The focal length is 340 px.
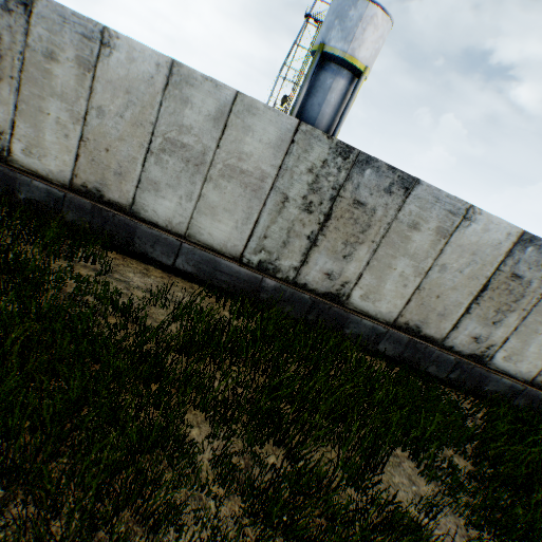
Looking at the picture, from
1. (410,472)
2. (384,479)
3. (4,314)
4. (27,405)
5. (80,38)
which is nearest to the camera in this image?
(27,405)

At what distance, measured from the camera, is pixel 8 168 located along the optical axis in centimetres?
640

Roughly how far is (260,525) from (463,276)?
6.21m

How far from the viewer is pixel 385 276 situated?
23.6ft

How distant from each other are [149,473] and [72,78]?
6477 mm

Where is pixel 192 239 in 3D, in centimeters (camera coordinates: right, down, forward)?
(-162, -66, 693)

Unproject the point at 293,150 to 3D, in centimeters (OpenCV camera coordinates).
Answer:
(40, -224, 634)

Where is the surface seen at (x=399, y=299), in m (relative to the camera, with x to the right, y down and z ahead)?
(2.76, 0.61, 7.39)

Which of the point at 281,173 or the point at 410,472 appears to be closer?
the point at 410,472

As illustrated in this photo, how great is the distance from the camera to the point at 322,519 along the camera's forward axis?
144 inches

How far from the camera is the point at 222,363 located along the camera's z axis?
501 cm

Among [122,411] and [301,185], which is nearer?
[122,411]

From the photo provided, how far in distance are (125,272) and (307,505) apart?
197 inches

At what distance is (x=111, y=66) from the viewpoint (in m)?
5.85

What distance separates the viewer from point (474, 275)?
719cm

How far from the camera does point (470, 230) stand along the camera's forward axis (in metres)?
6.86

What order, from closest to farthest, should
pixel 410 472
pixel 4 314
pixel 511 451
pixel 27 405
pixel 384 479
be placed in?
pixel 27 405
pixel 4 314
pixel 384 479
pixel 410 472
pixel 511 451

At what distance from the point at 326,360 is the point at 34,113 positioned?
7.00m

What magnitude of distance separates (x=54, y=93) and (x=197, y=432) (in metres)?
6.28

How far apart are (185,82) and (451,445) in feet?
25.6

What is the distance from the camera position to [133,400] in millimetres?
3436

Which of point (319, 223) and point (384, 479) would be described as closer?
point (384, 479)

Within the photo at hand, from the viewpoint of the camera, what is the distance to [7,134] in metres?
6.23
